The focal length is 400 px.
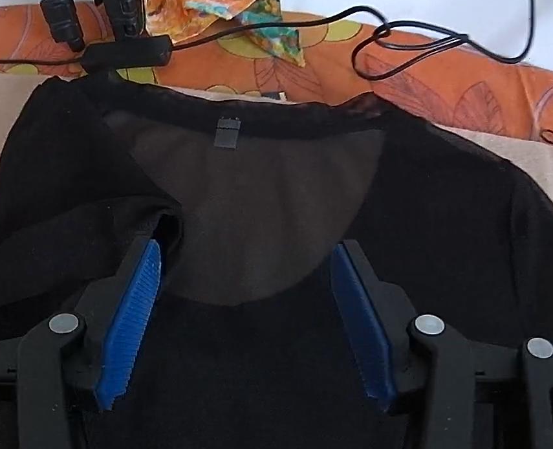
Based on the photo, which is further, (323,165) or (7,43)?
(7,43)

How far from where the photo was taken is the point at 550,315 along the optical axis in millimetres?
170

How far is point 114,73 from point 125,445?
0.225 metres

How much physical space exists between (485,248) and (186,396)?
161 mm

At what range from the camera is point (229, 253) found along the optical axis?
7.51 inches

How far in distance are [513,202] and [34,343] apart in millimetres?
230

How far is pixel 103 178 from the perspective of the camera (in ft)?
0.613

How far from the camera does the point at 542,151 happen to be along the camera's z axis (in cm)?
22.5

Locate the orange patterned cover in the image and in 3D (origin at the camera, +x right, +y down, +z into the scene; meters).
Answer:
(498, 100), at (0.163, -0.081, 0.246)

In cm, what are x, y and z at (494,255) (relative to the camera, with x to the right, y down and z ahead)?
(11.5, 2.1, 18.9)

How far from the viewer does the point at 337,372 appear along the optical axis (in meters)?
0.162

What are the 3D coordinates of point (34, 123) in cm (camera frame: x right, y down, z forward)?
(-13.9, -5.3, 19.4)

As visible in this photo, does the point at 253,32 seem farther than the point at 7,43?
No

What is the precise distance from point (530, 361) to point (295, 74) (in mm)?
223

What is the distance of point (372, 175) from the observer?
0.691ft

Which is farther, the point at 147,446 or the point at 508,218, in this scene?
the point at 508,218

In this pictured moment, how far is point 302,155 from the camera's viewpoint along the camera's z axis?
8.49 inches

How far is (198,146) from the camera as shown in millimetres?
218

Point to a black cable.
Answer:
(434, 42)
